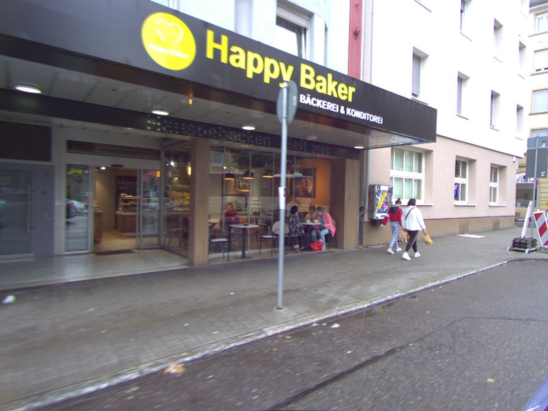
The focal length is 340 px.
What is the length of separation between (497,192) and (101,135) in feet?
61.1

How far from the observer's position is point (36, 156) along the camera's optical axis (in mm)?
7979

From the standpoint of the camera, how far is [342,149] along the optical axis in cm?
975

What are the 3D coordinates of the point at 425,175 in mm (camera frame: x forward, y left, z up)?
(12952, -5929, 1142)

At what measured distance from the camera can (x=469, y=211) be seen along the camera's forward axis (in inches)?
571

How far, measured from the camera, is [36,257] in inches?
313

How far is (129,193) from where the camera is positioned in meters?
14.5

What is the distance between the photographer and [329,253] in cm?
899

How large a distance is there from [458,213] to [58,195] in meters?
14.0

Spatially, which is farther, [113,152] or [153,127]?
[113,152]

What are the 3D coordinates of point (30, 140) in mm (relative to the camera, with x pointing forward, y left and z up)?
(7874, 5420, 1396)

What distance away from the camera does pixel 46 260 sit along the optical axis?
7.99 m

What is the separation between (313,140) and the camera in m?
8.96

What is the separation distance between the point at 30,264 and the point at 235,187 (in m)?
9.45

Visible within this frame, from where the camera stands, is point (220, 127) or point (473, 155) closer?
point (220, 127)

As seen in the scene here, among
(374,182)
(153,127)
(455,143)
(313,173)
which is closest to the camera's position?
(153,127)

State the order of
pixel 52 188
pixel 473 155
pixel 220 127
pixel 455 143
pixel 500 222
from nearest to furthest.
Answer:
1. pixel 220 127
2. pixel 52 188
3. pixel 455 143
4. pixel 473 155
5. pixel 500 222

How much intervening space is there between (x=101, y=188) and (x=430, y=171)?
1343 cm

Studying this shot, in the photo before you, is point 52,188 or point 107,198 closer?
point 52,188

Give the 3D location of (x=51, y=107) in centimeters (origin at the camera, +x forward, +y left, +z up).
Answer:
(558, 352, 150)

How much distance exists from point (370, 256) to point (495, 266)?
118 inches

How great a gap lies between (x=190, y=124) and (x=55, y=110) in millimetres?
2253

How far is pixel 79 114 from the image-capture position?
5.80 metres
